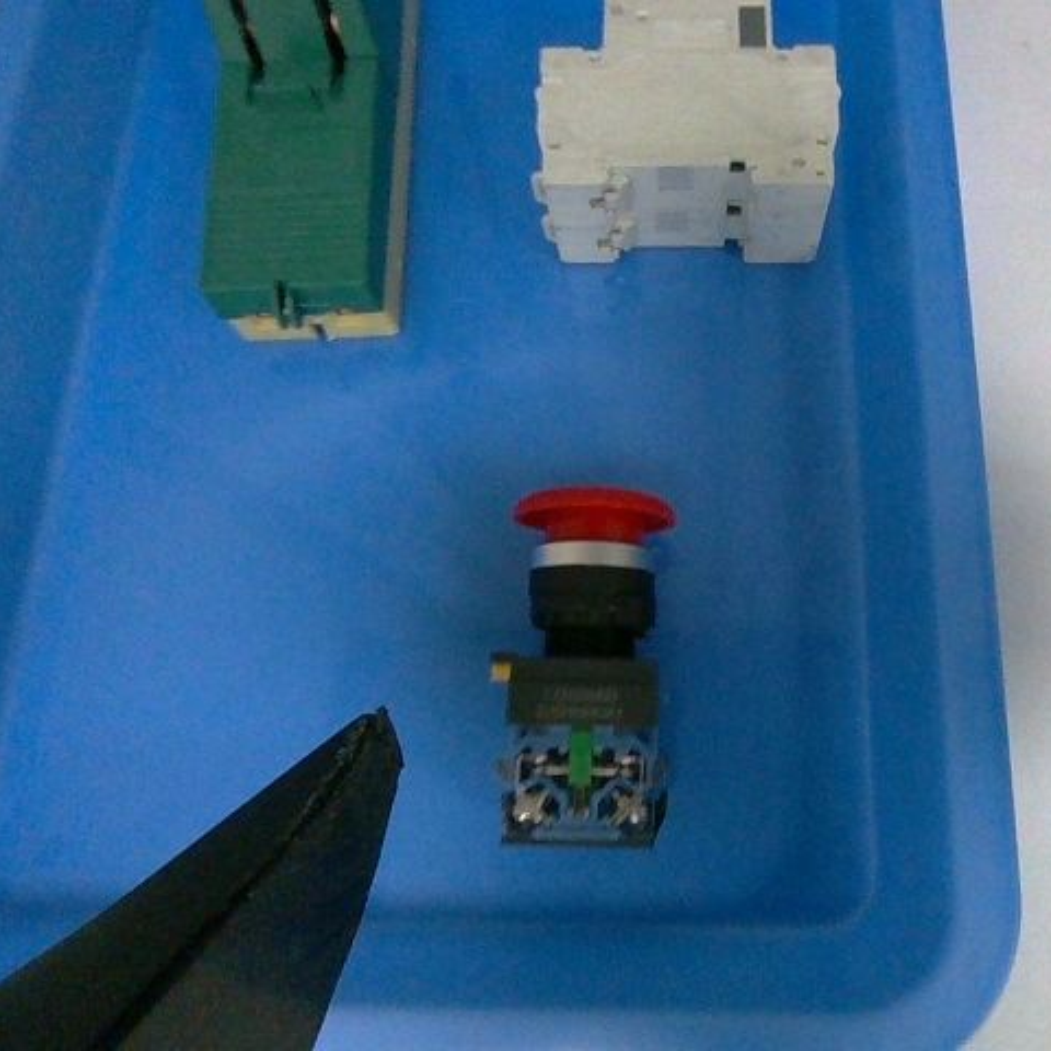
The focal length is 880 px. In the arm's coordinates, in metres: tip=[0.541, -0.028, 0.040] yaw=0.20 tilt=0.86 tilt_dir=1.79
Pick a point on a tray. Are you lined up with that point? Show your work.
Tray: pixel (134, 614)
Going straight down, the gripper lands at: (693, 785)
Error right in the picture: about -0.144 m
Error up in the picture: about 0.039 m
Picture right, in the arm's axes = (cos(yaw), sin(yaw)) = (cos(0.20), sin(0.20)) = (0.980, 0.199)
Picture up, in the arm's axes = (-sin(yaw), cos(yaw)) = (-0.199, 0.980)
Move = error right * picture right + error up * picture up = -0.144 * (0.980, 0.199) + 0.039 * (-0.199, 0.980) = (-0.149, 0.010) m
Goal = tip + move = (0.541, -0.028) + (-0.149, 0.010) = (0.392, -0.018) m
Distance to move = sqrt((-0.149)^2 + 0.010^2) = 0.149 m
Lined up (within 0.02 m)? 0.149 >= 0.02, so no
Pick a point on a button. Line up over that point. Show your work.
Button: pixel (585, 655)
Going straight down, the gripper lands at: (693, 785)
Error right in the picture: about -0.025 m
Error up in the picture: about 0.024 m
Picture right, in the arm's axes = (cos(yaw), sin(yaw)) = (cos(0.20), sin(0.20)) = (0.980, 0.199)
Picture up, in the arm's axes = (-sin(yaw), cos(yaw)) = (-0.199, 0.980)
Move = error right * picture right + error up * picture up = -0.025 * (0.980, 0.199) + 0.024 * (-0.199, 0.980) = (-0.029, 0.019) m
Goal = tip + move = (0.541, -0.028) + (-0.029, 0.019) = (0.512, -0.009) m
Distance to move = sqrt((-0.029)^2 + 0.019^2) = 0.035 m
Lined up already (within 0.02 m)? 0.035 >= 0.02, so no
